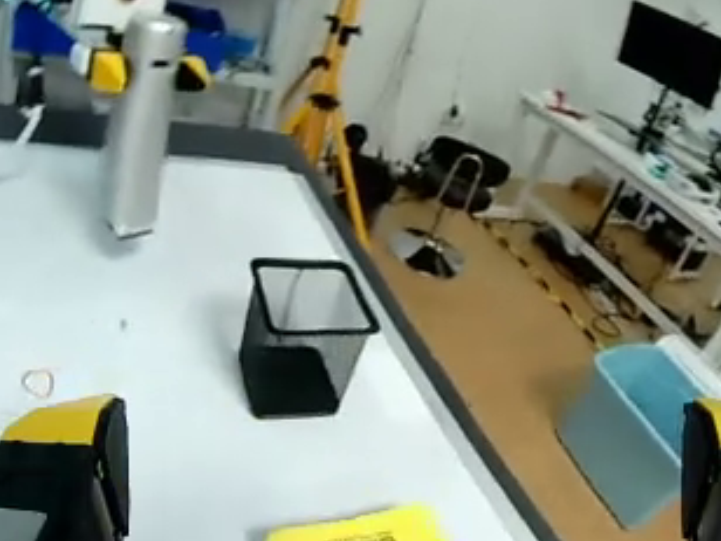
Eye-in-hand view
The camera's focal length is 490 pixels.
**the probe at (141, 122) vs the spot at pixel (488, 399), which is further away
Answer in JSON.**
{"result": "spot at pixel (488, 399)"}

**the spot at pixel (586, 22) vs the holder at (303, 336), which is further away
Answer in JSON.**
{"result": "spot at pixel (586, 22)"}

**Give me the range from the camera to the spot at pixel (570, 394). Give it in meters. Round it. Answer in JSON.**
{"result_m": 1.67}

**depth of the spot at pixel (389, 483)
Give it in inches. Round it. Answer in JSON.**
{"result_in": 14}

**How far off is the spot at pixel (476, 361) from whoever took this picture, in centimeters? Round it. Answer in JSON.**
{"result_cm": 171}

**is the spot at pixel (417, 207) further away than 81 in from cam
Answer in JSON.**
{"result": true}

